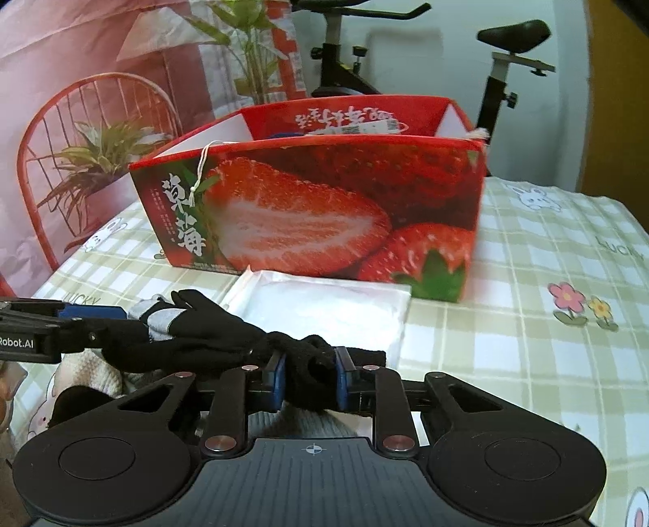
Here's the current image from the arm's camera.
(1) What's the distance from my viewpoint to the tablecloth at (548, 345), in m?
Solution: Roughly 0.172 meters.
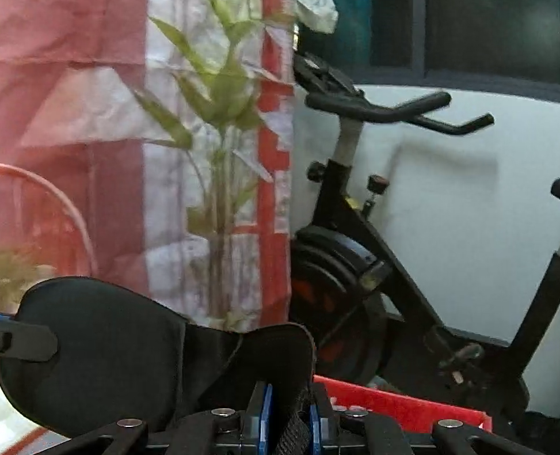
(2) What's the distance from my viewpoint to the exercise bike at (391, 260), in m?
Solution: Roughly 1.019 meters.
